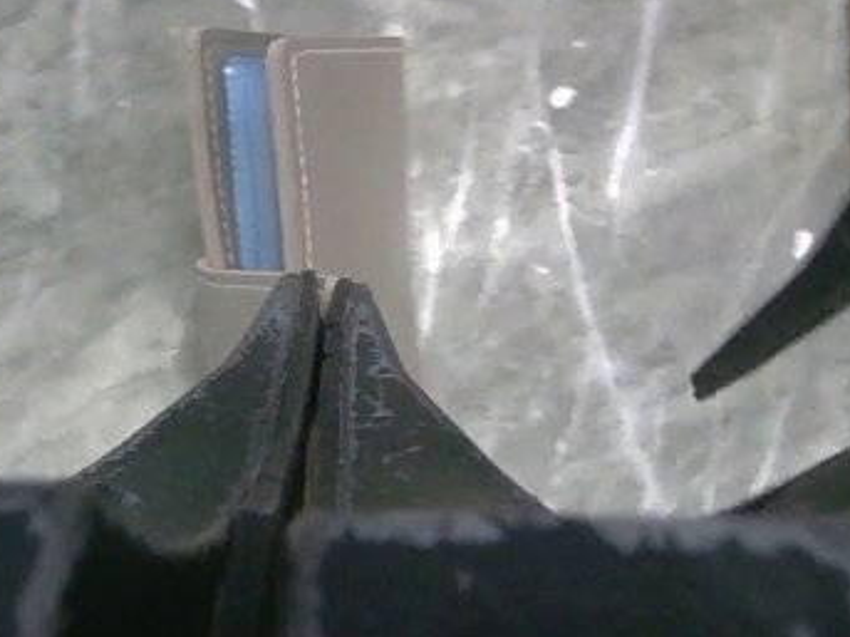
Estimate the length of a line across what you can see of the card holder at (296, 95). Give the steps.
True span ≈ 4.6 cm
Edge pixels: (198, 201), (404, 194)
Apparent span = √((404 − 198)² + (201 − 194)²) = 206 px
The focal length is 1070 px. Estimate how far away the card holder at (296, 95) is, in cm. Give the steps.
Distance = focal length × true span / apparent span = 1070 × 4.6 / 206 = 23.9 cm
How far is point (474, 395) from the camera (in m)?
0.278
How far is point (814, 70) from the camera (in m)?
0.335
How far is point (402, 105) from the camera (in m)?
0.241
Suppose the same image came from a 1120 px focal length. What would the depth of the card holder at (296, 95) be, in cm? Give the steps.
Distance = focal length × true span / apparent span = 1120 × 4.6 / 206 = 25.0 cm
